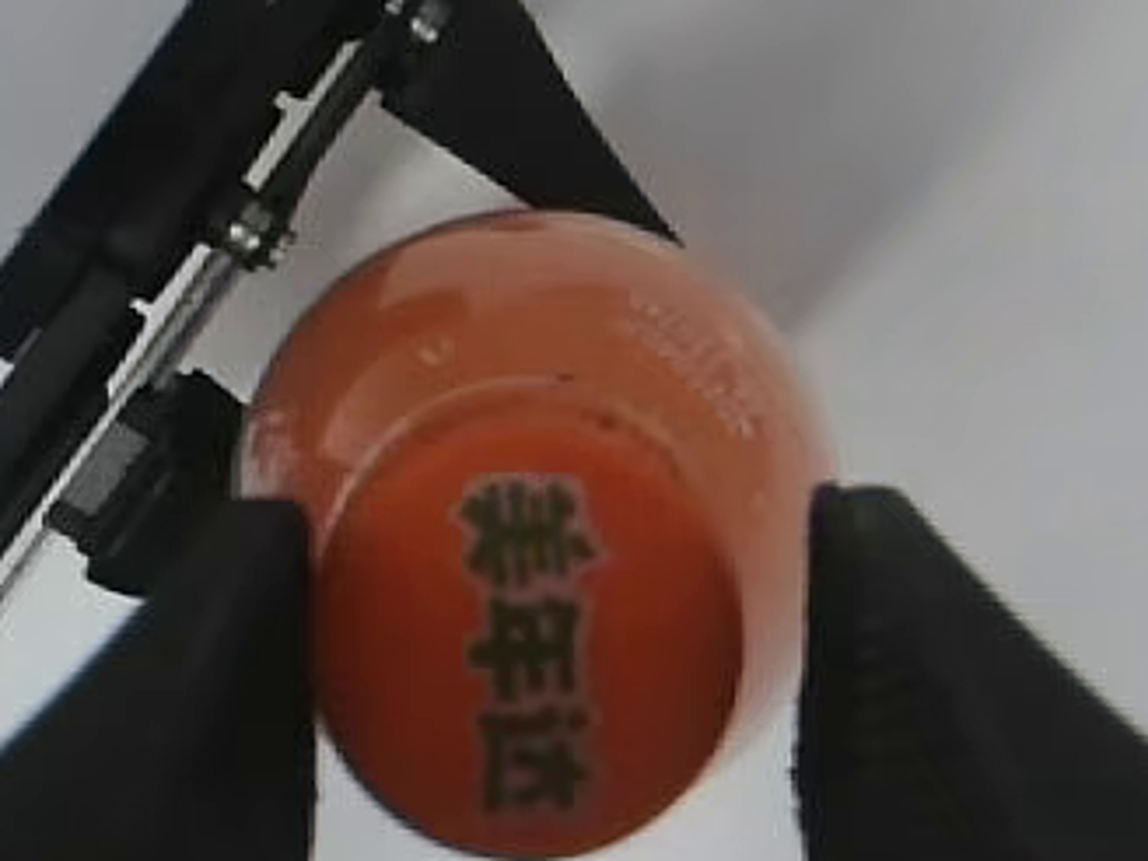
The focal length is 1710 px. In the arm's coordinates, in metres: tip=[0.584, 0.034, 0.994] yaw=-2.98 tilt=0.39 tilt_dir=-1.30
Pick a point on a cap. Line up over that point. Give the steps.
Cap: at (544, 649)
Where the gripper would land: (566, 628)
Offset right in the image ~ -0.001 m
Offset up in the image ~ 0.000 m
Image right, in the arm's axes = (cos(yaw), sin(yaw)) = (cos(-2.98), sin(-2.98)) = (-0.987, -0.161)
Image up, in the arm's axes = (-sin(yaw), cos(yaw)) = (0.161, -0.987)
Move = offset right * image right + offset up * image up = -0.001 * (-0.987, -0.161) + 0.000 * (0.161, -0.987) = (0.001, 0.000) m
Target = tip + move = (0.584, 0.034) + (0.001, 0.000) = (0.585, 0.034) m
Length of the move = sqrt(0.001**2 + 0.000**2) = 0.001 m
Lined up before moving (within 0.02 m)? 0.001 < 0.02, so yes
